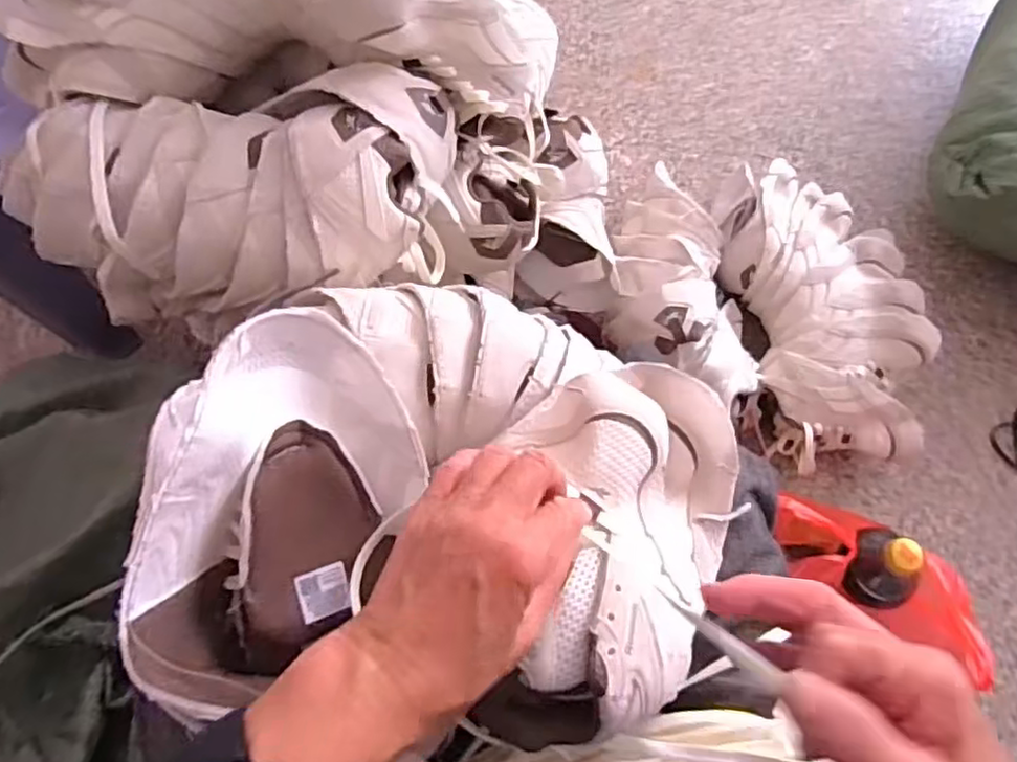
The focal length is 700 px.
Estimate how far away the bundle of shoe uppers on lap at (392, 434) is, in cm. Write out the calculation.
Opposite edges: (136, 511), (732, 507)
Real size ≈ 33.5 cm
Size in the image = √((732 − 136)² + (511 − 507)²) = 596 px
Distance = focal length × real size / size in the image = 700 × 33.5 / 596 = 39.3 cm
